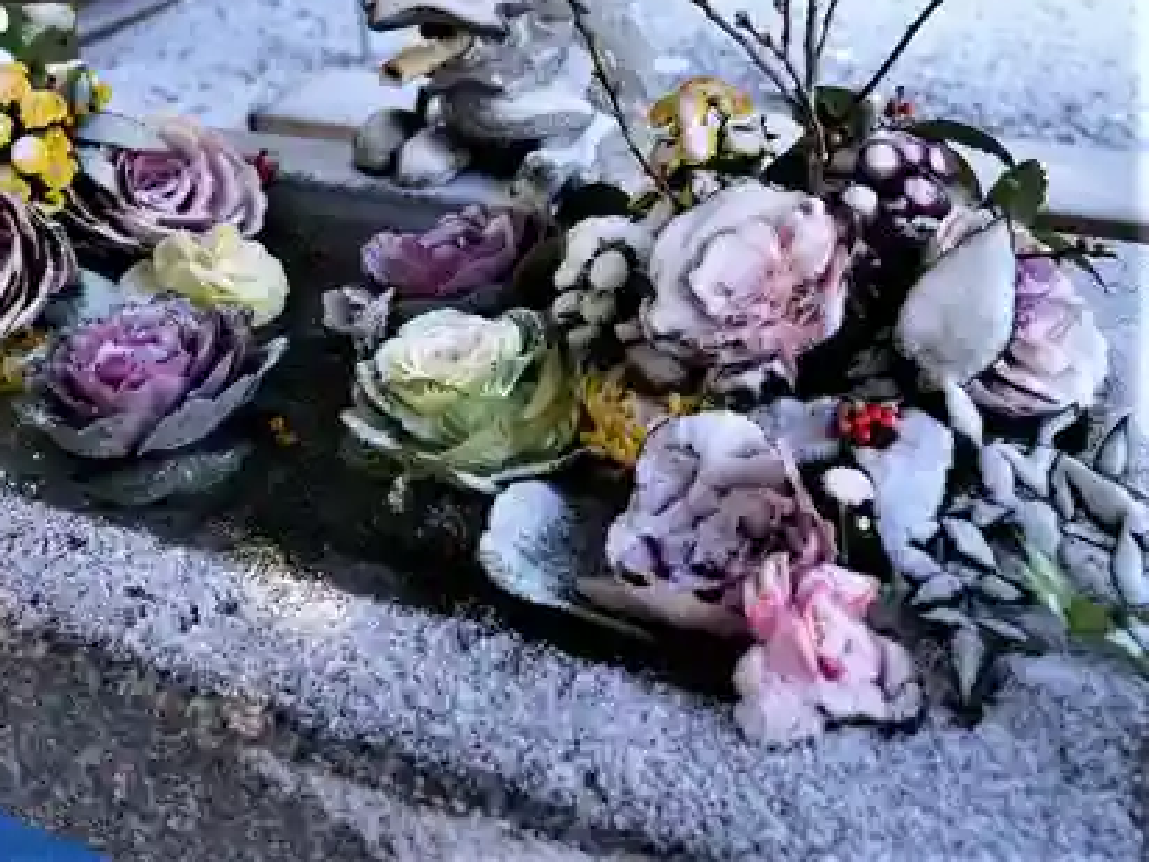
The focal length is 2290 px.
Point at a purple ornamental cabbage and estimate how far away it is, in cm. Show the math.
Position in the image: (151, 377)
Edges: (34, 414), (285, 341)
Apparent size = sqrt((285 - 34)**2 + (414 - 341)**2) = 261 px
Physical size ~ 14.5 cm
Depth = focal length * physical size / apparent size = 2290 * 14.5 / 261 = 127.2 cm
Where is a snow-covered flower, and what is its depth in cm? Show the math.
Position in the image: (706, 523)
Edges: (642, 615), (765, 436)
Apparent size = sqrt((765 - 642)**2 + (615 - 436)**2) = 217 px
Physical size ~ 10.5 cm
Depth = focal length * physical size / apparent size = 2290 * 10.5 / 217 = 110.8 cm
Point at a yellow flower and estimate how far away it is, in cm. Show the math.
Position in the image: (213, 271)
Edges: (135, 266), (285, 283)
Apparent size = sqrt((285 - 135)**2 + (283 - 266)**2) = 151 px
Physical size ~ 9.2 cm
Depth = focal length * physical size / apparent size = 2290 * 9.2 / 151 = 139.5 cm
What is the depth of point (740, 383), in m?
1.161
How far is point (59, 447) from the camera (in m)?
1.285
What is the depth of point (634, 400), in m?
1.213
